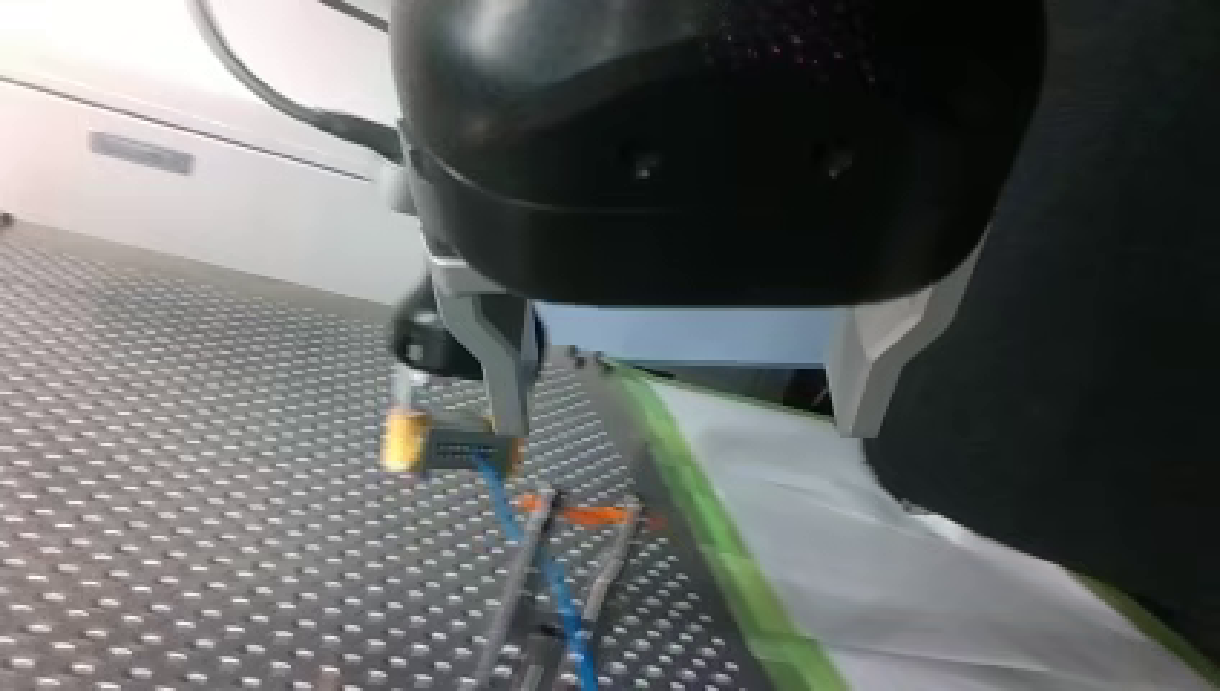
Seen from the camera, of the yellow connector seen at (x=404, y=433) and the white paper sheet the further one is the white paper sheet.
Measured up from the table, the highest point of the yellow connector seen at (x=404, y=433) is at 0.094 m.
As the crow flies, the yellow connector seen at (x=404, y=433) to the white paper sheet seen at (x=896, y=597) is 0.395 m.
